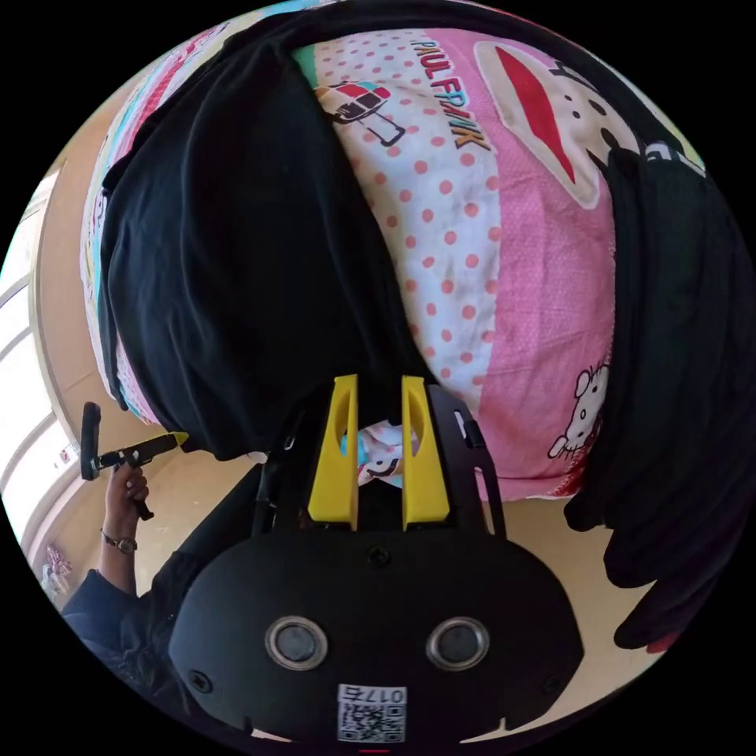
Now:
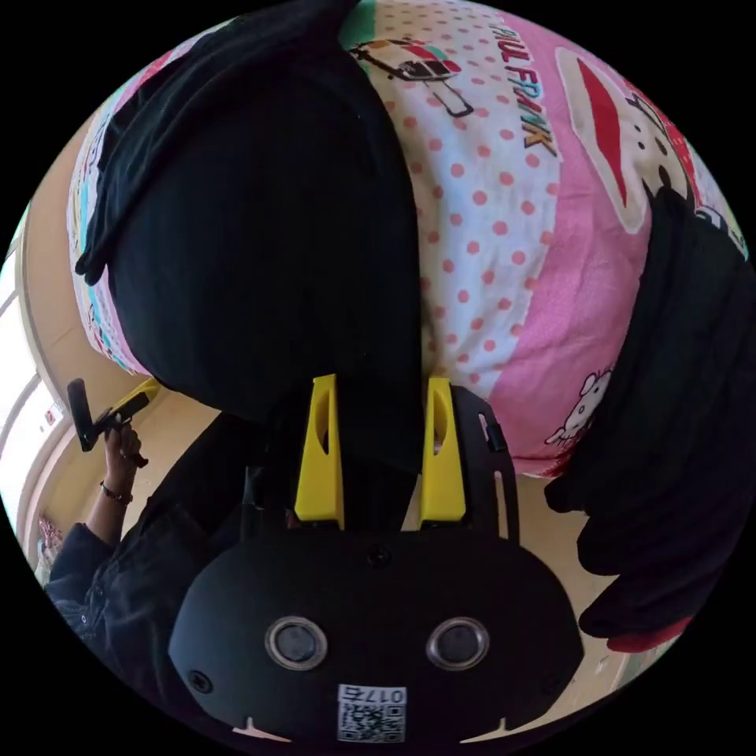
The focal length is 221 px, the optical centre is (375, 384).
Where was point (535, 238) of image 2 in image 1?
[484, 237]
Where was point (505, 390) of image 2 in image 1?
[491, 401]
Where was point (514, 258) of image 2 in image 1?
[468, 263]
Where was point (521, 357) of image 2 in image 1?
[500, 364]
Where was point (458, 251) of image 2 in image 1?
[417, 269]
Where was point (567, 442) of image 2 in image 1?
[576, 454]
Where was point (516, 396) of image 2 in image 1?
[503, 407]
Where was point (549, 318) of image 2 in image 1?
[519, 317]
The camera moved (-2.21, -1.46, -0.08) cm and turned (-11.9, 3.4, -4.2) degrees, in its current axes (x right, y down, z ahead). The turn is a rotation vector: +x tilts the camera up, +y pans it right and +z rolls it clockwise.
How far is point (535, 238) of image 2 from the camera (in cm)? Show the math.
In image 1: (484, 237)
Lens distortion: too large to triangulate
Estimated depth ≈ 8.0 cm
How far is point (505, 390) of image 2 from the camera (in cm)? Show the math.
In image 1: (491, 401)
Lens distortion: too large to triangulate
Estimated depth ≈ 13.1 cm
